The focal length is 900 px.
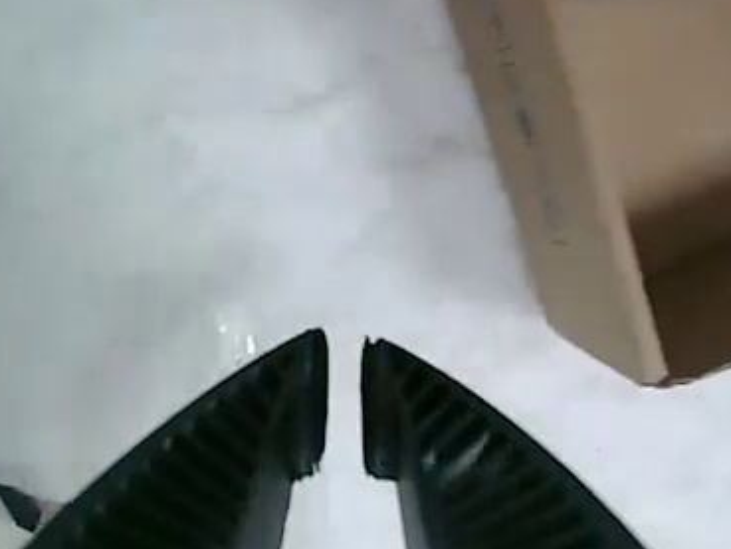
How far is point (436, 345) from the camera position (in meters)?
0.261

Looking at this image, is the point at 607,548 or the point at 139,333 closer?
the point at 607,548

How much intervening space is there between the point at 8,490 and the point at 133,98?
10.5 cm

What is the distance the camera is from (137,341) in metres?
0.234

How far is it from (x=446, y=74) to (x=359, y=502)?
0.420 feet

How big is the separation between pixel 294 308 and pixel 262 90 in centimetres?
5.9

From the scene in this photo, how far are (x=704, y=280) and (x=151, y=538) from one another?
7.93 inches

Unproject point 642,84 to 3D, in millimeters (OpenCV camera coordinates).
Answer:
(80, -55, 258)

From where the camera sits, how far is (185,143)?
229 mm

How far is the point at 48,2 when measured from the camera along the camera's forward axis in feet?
0.703

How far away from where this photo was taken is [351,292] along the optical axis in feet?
0.815

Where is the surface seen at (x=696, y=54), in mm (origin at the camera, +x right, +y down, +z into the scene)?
(97, -64, 261)

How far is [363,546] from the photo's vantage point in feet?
0.891

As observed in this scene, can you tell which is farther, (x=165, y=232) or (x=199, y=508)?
(x=165, y=232)

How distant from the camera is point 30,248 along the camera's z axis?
223mm

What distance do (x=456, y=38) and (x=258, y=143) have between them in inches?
2.41

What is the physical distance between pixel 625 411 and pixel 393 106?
12.5 centimetres

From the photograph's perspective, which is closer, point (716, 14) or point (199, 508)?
point (199, 508)

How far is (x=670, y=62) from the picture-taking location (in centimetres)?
25.9

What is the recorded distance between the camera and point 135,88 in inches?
8.78

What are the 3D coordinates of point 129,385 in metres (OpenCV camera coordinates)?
(-0.062, 0.029, 0.236)
